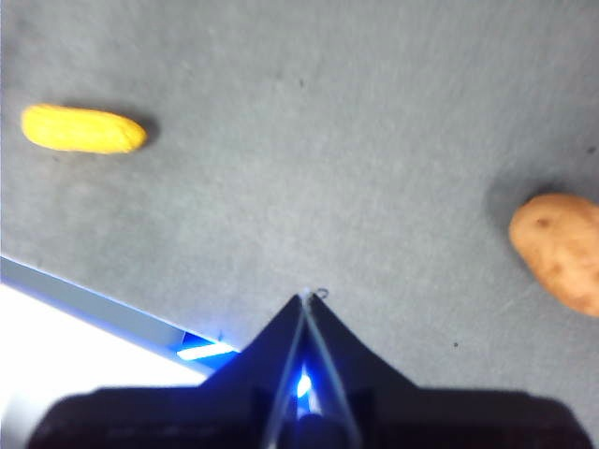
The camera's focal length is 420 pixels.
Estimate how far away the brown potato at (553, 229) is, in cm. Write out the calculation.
Actual size: about 7.3 cm
Opposite edges: (553, 193), (553, 296)
Size in the image = 296 - 193 = 103 px
Distance = focal length * actual size / size in the image = 420 * 7.3 / 103 = 29.8 cm
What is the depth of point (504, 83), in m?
0.35
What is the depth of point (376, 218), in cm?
36.8
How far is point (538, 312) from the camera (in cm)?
33.2
